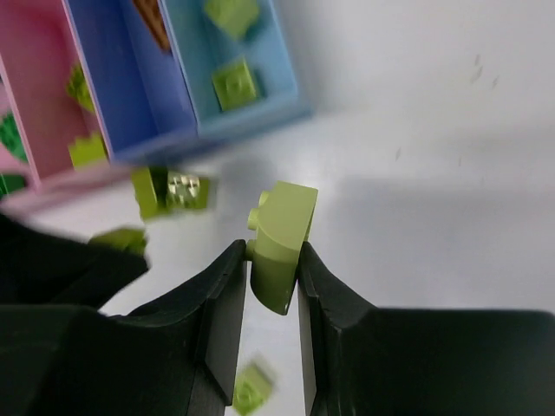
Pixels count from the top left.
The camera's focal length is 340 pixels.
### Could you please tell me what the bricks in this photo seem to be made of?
Plastic

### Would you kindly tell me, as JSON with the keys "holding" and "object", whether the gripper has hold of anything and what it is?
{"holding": true, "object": "yellow-green toy brick"}

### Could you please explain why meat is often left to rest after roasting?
Resting lets the juices settle back through the meat, so less is lost when it is carved.

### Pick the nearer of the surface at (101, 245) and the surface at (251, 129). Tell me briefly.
The surface at (101, 245) is nearer the lens.

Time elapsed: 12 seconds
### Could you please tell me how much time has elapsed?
The time elapsed is 12 seconds.

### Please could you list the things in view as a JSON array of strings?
["black gripper fingers", "yellow-green toy bricks", "dark green toy bricks", "brown object", "pink bin", "dark blue bin", "light blue bin", "white surface"]

